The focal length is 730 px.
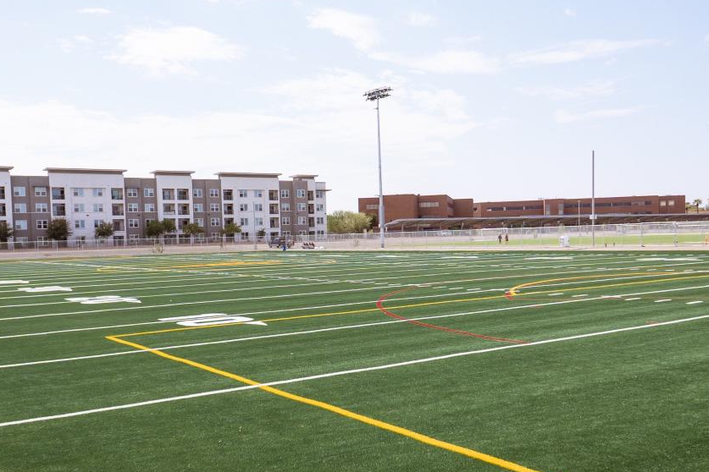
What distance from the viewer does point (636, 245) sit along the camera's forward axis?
2036 inches

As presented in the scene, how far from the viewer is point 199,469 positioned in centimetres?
581

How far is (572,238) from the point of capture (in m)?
56.9

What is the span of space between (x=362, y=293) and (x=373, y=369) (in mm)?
11409

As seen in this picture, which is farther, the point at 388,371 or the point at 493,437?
the point at 388,371

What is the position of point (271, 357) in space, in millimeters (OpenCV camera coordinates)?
(-1248, 1830, 10820)

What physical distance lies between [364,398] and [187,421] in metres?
1.96

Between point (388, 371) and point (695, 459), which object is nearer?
point (695, 459)

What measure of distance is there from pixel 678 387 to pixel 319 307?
34.2 feet

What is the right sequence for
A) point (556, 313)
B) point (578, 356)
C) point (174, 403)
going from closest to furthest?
point (174, 403) < point (578, 356) < point (556, 313)

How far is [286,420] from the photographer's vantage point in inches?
284

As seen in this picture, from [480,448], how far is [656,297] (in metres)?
12.8

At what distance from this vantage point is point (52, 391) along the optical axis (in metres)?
8.86

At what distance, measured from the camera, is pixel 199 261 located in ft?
158

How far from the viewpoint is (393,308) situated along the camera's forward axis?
1687 centimetres

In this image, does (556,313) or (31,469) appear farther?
(556,313)

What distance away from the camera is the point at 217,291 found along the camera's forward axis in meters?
23.3

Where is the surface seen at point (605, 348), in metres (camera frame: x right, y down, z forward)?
(3.72, 1.67, 10.76)

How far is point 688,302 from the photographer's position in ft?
53.1

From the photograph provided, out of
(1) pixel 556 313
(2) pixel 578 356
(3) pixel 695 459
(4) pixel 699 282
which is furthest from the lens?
(4) pixel 699 282

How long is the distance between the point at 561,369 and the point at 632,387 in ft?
3.95

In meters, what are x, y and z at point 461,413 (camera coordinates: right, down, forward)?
(1.09, 1.81, 7.34)

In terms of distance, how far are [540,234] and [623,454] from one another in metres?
58.8
